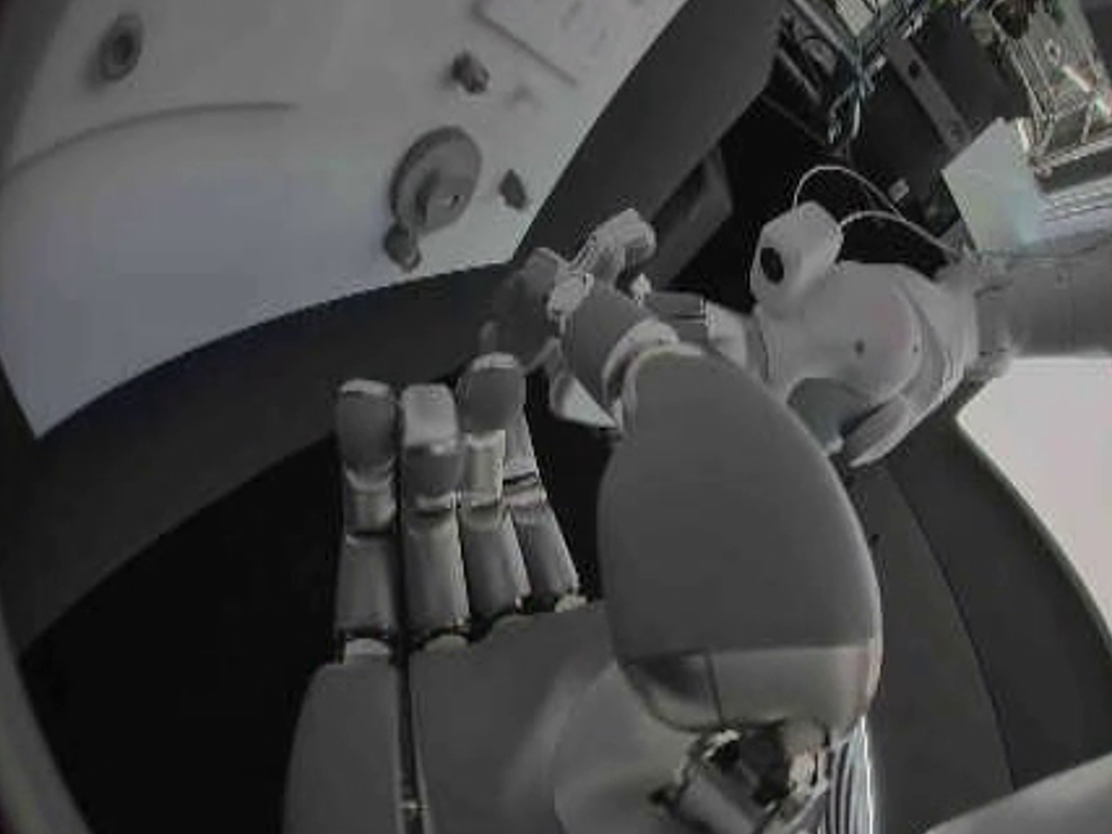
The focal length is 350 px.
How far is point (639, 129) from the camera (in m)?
0.357
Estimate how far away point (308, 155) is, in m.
0.112
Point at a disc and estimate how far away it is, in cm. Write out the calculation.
Location: (441, 175)
Opposite edges: (411, 230), (460, 132)
Apparent size = √((460 − 411)² + (230 − 132)²) = 110 px
True size ≈ 5.5 cm
Depth = focal length × true size / apparent size = 350 × 5.5 / 110 = 17.5 cm
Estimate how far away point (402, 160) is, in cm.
16.0
